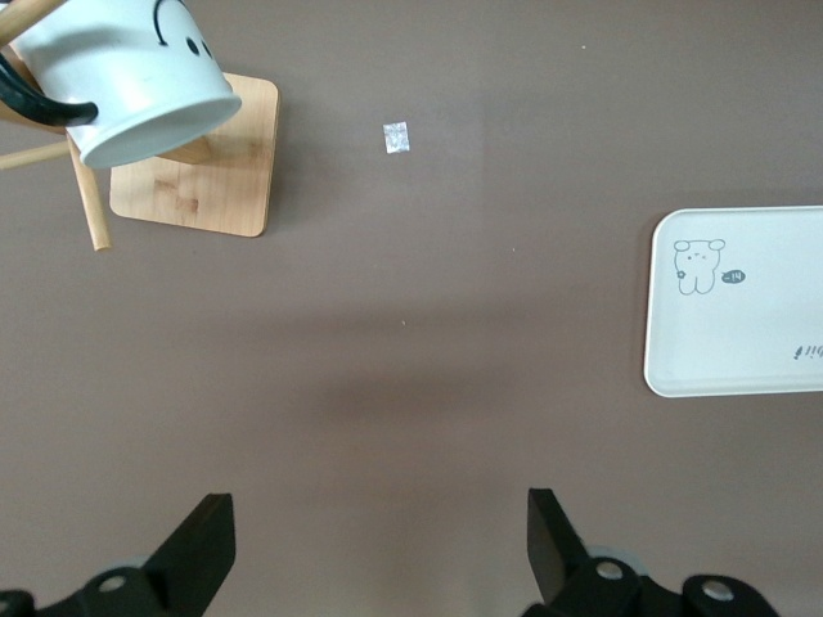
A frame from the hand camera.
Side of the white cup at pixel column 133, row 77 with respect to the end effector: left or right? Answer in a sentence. With the gripper as reference, the white cup at pixel column 133, row 77 sits to the left.
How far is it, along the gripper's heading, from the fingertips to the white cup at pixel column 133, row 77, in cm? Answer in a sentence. To be level with the white cup at pixel column 133, row 77, the gripper must still advance 9.6 cm.
